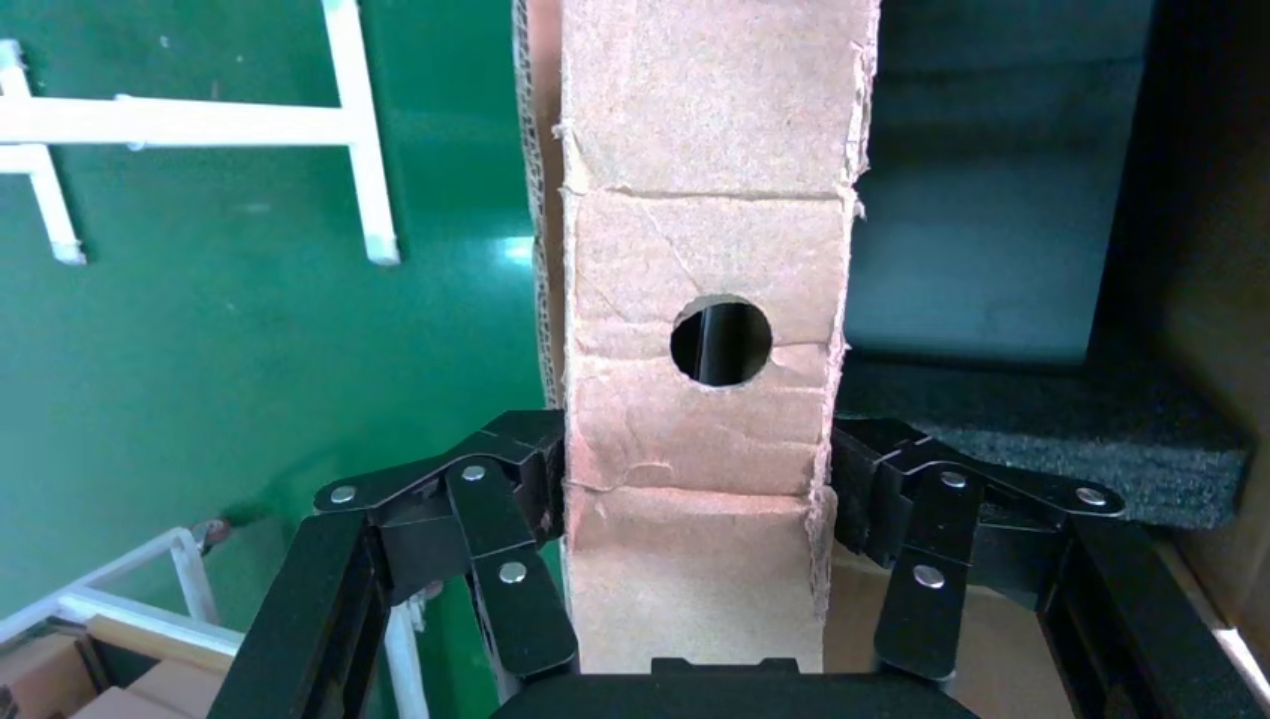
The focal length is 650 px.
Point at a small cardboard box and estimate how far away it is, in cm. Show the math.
Location: (704, 285)
Opposite edges: (566, 337), (840, 337)
Span in the image = 840 - 566 = 274 px
True span ≈ 5.1 cm
Distance = focal length · true span / span in the image = 650 · 5.1 / 274 = 12.1 cm
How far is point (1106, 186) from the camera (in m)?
0.34
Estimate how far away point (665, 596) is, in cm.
13.3
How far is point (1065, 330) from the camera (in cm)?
36.9
